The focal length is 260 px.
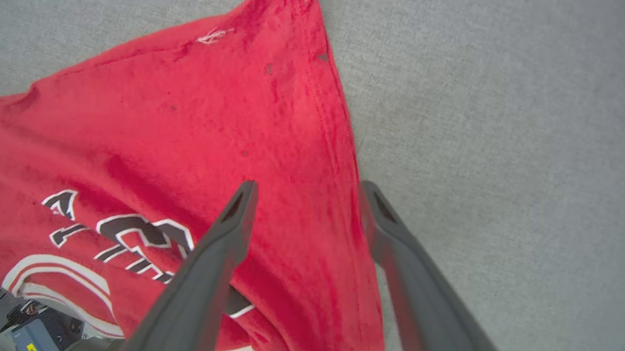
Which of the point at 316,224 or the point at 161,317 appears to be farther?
the point at 316,224

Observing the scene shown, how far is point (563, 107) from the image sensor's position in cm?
18.7

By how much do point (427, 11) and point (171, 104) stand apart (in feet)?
0.63

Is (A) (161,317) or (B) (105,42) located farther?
(B) (105,42)

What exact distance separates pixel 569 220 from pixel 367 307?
174mm

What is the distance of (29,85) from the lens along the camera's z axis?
0.18 m

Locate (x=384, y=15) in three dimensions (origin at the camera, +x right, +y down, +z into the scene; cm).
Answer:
(5.1, -11.2, 17.8)

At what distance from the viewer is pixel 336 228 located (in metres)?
0.19

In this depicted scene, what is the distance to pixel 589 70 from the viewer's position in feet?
0.61

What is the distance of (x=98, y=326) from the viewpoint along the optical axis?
207mm

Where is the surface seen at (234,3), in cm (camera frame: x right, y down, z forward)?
(-5.4, -12.0, 17.4)

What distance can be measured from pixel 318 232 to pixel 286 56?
127 millimetres

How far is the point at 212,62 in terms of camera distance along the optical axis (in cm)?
17.3

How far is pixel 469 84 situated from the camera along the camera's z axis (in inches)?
7.20

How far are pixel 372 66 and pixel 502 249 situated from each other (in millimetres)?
172

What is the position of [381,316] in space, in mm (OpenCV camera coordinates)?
(53, 109, 199)

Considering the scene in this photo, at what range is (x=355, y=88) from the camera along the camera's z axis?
18.1 centimetres

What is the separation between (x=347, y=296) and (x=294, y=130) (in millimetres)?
131

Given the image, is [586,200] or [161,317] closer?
[161,317]

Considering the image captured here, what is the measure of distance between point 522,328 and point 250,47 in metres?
0.31

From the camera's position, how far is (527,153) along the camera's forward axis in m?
0.19
